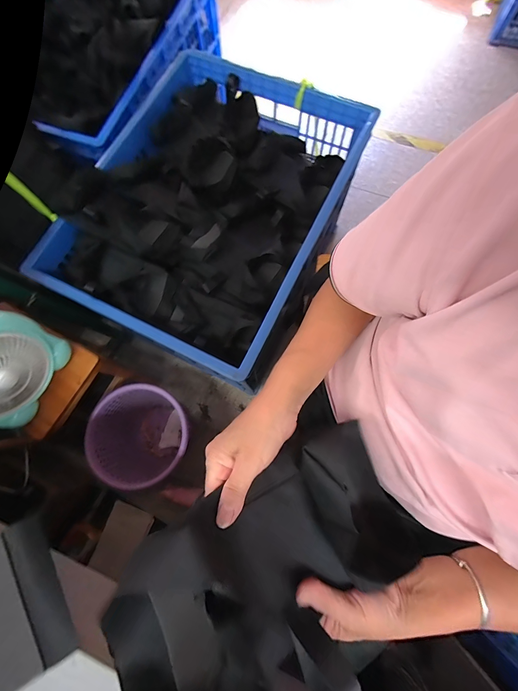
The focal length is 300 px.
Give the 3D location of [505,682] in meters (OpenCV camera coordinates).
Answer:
(0.445, 0.611, 0.536)

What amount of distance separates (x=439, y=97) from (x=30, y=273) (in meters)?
1.829

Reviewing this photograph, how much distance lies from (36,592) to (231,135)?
3.381 ft

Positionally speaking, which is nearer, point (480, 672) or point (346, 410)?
point (346, 410)

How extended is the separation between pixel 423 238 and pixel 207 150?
797 millimetres

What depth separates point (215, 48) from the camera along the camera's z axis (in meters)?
1.177

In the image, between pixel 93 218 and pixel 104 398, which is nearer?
pixel 93 218

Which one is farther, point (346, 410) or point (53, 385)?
point (53, 385)

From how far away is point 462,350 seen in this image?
0.627 ft

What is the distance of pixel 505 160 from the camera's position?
0.464ft

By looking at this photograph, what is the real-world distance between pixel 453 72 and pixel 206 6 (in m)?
1.171

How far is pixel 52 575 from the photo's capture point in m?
0.353

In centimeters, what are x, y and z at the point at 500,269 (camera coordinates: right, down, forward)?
(12.7, -4.0, 15.6)

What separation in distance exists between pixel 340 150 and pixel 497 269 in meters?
0.951

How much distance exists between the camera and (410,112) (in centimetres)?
133.7

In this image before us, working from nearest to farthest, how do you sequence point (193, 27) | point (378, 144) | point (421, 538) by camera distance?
point (421, 538) < point (193, 27) < point (378, 144)

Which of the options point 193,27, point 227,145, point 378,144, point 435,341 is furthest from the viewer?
point 378,144

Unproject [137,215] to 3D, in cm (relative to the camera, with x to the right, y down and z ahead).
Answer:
(-31.1, -33.1, 75.7)

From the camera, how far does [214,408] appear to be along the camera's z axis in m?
1.104

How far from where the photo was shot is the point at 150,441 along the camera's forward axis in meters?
1.044

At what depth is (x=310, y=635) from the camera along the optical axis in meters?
0.257

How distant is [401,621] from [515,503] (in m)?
0.166

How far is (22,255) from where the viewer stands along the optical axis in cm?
89.3
